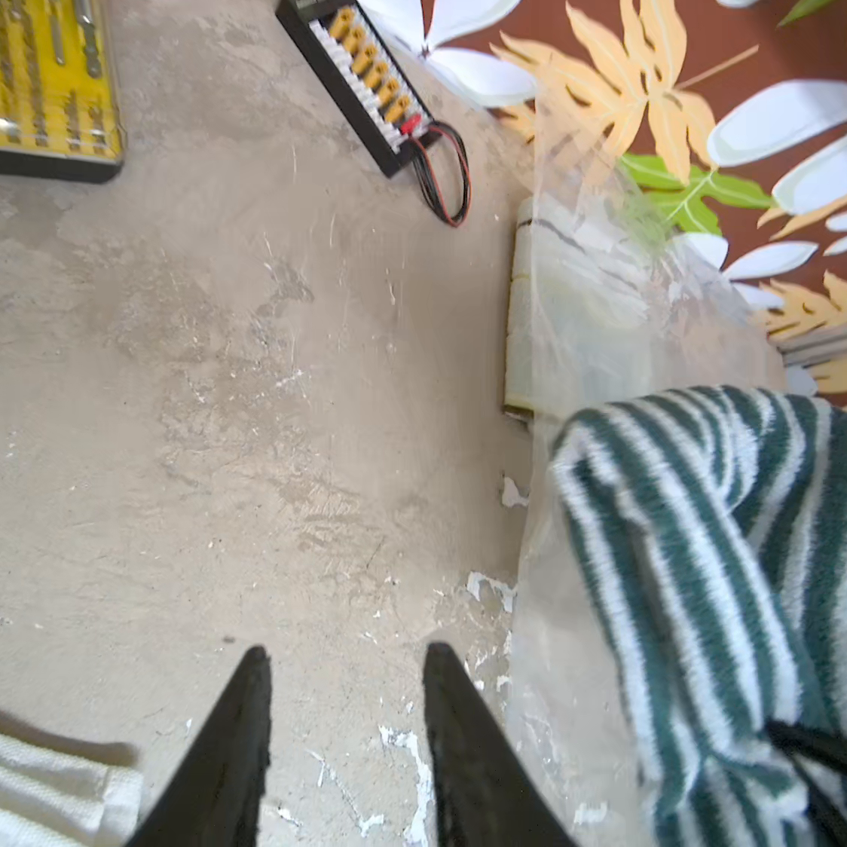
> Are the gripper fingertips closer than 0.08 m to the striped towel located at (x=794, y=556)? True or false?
false
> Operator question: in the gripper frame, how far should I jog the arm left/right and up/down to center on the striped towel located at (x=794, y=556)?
0.170 m right and 0.055 m down
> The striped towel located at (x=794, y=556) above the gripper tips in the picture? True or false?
true
